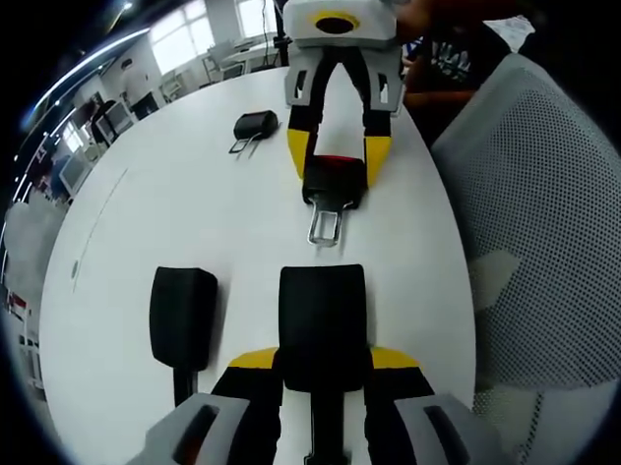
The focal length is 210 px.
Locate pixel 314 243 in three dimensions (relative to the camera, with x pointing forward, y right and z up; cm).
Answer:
(15.1, 0.3, -0.8)

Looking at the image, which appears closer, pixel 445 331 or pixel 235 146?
pixel 445 331

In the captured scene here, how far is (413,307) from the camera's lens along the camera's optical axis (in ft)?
0.404

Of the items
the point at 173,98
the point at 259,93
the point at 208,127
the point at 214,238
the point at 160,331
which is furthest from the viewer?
the point at 173,98

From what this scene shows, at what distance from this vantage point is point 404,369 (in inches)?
2.73

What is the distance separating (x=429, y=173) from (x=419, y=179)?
1.8 centimetres

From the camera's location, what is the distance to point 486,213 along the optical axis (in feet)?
0.463

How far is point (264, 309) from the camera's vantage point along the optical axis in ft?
0.448

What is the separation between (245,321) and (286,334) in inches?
1.94

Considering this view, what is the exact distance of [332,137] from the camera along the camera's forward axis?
230 millimetres

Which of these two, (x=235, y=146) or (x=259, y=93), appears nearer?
(x=235, y=146)

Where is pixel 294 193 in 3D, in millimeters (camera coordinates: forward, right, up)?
(188, -14, 36)

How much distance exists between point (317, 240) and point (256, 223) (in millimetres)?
59

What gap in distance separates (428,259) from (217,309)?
0.166 metres

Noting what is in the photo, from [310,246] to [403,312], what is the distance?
0.083 meters

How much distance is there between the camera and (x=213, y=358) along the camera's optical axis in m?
0.120

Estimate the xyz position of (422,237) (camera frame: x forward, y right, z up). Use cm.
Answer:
(15.0, 8.9, -0.3)

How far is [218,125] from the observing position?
30.2 cm

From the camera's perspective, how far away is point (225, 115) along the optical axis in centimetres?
32.2

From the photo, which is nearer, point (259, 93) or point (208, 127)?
point (208, 127)

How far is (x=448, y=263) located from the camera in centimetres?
13.5

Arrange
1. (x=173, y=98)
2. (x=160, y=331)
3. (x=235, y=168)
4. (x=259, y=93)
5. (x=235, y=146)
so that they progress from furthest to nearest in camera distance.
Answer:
1. (x=173, y=98)
2. (x=259, y=93)
3. (x=235, y=146)
4. (x=235, y=168)
5. (x=160, y=331)

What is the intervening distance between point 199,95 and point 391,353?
745 mm
